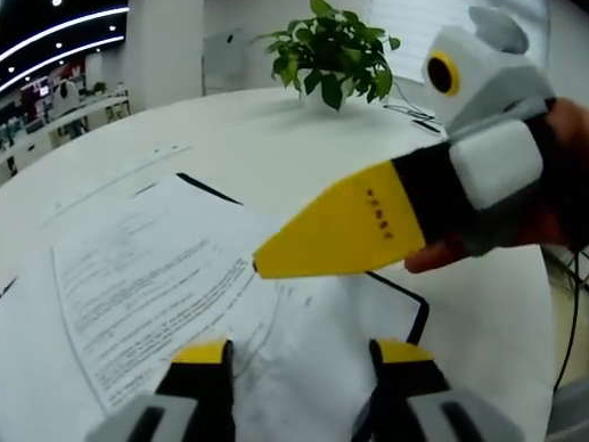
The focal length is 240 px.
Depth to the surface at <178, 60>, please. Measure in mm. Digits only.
1987
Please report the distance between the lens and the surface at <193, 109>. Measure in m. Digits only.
0.662
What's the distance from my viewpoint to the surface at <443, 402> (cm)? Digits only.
4.5
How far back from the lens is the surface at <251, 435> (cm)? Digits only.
7.7
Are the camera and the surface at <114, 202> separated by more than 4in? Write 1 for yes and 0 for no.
1
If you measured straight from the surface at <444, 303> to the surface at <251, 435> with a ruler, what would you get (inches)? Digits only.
6.5
